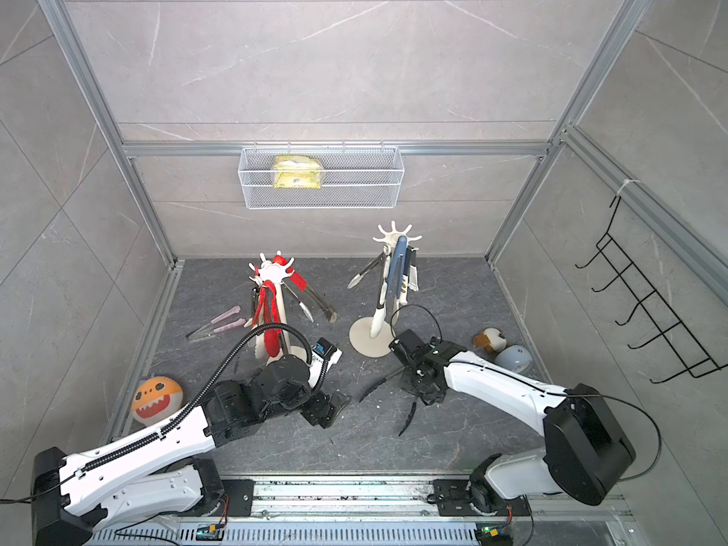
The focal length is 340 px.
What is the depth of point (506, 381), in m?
0.522
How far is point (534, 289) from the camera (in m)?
1.094
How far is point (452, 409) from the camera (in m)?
0.882
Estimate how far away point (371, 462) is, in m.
0.803
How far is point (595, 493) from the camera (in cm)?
41.8
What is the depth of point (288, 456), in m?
0.814
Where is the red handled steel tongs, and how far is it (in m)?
(302, 285), 0.750 m
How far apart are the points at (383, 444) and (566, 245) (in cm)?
73.7
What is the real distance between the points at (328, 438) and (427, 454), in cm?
24.1
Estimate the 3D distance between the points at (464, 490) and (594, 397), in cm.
43.5
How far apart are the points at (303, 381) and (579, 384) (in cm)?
39.2
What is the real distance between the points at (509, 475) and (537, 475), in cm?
7.3
